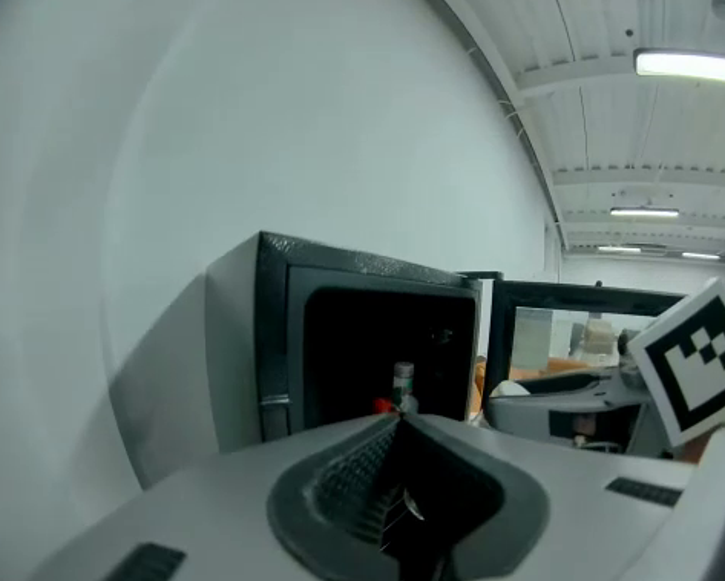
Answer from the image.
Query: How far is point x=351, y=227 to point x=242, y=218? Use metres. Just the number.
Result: 0.280
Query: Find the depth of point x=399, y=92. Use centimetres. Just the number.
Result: 70.6
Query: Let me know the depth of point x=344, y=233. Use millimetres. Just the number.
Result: 610
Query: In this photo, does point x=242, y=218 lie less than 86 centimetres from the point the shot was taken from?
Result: yes
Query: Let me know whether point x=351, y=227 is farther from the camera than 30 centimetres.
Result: yes
